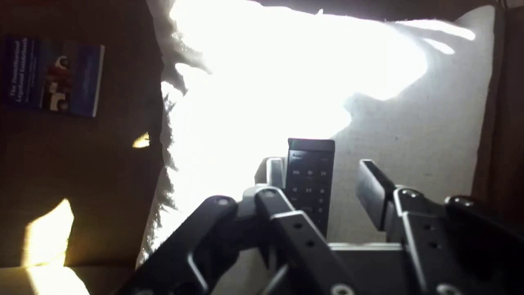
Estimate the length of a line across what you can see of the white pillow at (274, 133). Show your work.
Real span ≈ 36.5 cm
Opposite edges: (162, 131), (479, 139)
Apparent span = sqrt((479 - 162)^2 + (139 - 131)^2) = 317 px
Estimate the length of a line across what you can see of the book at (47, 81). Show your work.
Real span ≈ 14.9 cm
Opposite edges: (44, 109), (53, 41)
Apparent span = sqrt((53 - 44)^2 + (109 - 41)^2) = 69 px
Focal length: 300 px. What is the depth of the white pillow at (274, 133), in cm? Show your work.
Distance = focal length * real span / apparent span = 300 * 36.5 / 317 = 34.5 cm
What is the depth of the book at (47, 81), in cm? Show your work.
Distance = focal length * real span / apparent span = 300 * 14.9 / 69 = 64.8 cm
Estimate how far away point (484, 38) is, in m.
0.36
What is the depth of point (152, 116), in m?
0.63
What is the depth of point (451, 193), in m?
0.33
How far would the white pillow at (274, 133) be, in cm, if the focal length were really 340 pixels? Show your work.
Distance = focal length * real span / apparent span = 340 * 36.5 / 317 = 39.1 cm
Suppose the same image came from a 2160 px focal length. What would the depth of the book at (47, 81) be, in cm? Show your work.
Distance = focal length * real span / apparent span = 2160 * 14.9 / 69 = 466.4 cm
